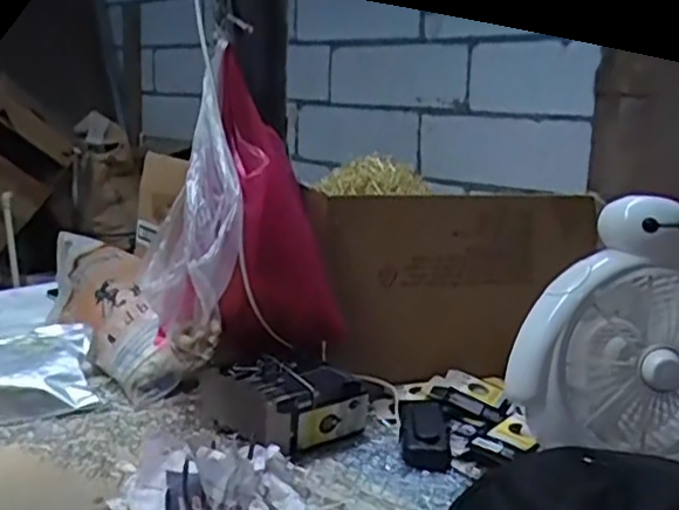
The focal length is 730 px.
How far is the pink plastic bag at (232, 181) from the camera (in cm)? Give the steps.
Edges: (216, 50), (314, 346)
Physical span ≈ 33.4 cm
Apparent span = sqrt((314 - 216)^2 + (346 - 50)^2) = 312 px
Depth = focal length * physical span / apparent span = 730 * 33.4 / 312 = 78.1 cm
